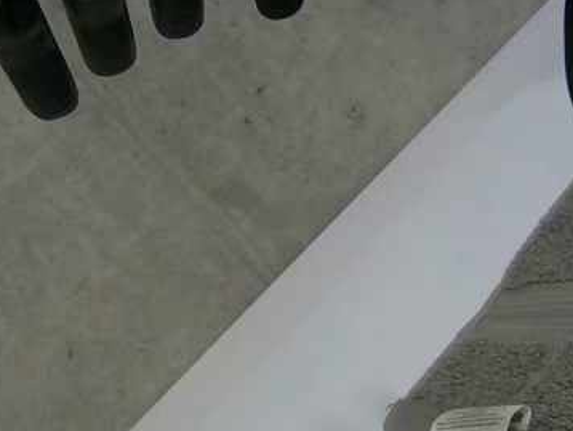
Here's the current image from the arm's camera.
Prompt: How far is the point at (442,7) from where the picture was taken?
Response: The camera is 82.2 centimeters from the point at (442,7).

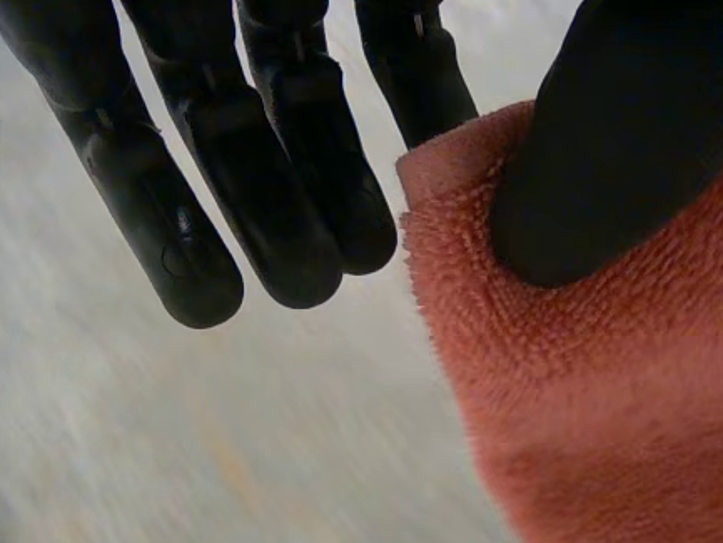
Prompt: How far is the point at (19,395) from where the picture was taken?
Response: The camera is 63.8 centimeters from the point at (19,395).

